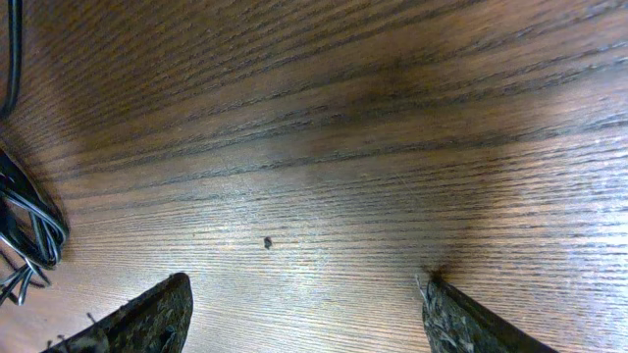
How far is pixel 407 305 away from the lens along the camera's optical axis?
0.104m

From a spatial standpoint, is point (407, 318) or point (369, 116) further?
point (407, 318)

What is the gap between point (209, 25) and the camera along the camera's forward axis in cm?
8.4

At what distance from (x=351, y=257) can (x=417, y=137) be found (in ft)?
0.156

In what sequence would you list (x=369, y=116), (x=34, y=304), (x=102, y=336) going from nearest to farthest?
(x=102, y=336)
(x=369, y=116)
(x=34, y=304)

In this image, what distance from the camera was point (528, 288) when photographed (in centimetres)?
8.3

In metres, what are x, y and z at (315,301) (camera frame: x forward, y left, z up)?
(0.124, -0.002, -0.049)

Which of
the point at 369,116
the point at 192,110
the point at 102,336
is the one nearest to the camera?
the point at 102,336

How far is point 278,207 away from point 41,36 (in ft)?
0.353

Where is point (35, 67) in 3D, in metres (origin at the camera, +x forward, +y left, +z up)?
(0.126, 0.110, 0.043)

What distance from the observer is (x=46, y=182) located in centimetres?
17.5

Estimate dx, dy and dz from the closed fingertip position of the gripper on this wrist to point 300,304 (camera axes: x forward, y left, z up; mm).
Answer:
(35, 4, -18)

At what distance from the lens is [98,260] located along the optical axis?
0.198 meters

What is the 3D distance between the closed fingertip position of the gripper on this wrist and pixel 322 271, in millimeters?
20

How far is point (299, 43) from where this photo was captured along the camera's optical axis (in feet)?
0.251

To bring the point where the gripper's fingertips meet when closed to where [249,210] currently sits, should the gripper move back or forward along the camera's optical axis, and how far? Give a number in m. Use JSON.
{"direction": "forward", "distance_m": 0.019}

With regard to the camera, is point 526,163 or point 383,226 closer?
point 526,163

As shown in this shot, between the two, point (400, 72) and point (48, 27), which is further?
point (48, 27)

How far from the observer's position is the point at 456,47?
0.064 meters

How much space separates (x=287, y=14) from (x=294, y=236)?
0.070 m

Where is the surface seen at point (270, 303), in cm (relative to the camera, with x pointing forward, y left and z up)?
(13.8, 1.8, -5.6)

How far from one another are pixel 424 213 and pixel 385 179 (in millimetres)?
14

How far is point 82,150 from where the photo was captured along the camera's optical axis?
5.59 inches

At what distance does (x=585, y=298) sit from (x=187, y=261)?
0.479 feet

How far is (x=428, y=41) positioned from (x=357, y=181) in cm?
3.9

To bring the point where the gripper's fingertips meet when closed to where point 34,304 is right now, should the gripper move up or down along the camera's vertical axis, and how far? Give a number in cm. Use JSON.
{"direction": "down", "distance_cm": 10.1}

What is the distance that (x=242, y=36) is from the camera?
0.271 ft
